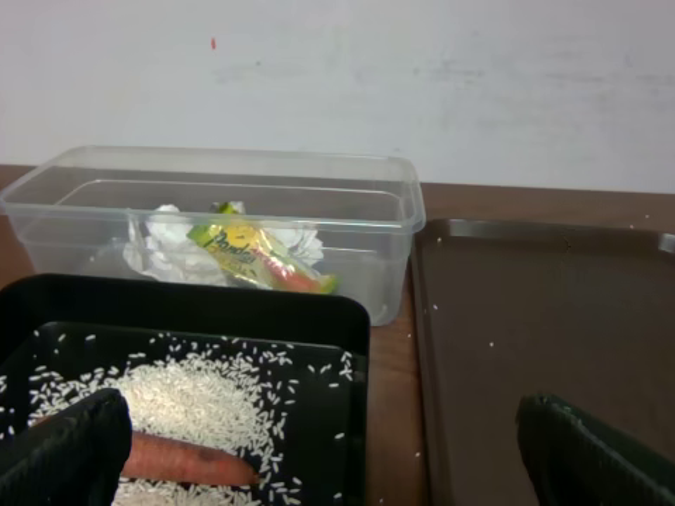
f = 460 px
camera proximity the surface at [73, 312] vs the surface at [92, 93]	The surface at [73, 312].
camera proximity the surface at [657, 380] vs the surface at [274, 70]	The surface at [657, 380].
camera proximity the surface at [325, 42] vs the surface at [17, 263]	The surface at [17, 263].
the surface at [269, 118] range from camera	59.0cm.
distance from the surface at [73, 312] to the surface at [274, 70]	36.4cm.
